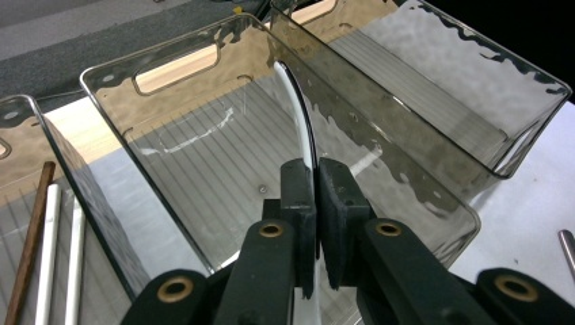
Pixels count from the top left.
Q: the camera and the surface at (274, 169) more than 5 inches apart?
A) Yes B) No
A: A
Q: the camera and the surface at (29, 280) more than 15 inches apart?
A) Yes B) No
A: B
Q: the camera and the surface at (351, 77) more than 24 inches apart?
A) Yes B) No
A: B
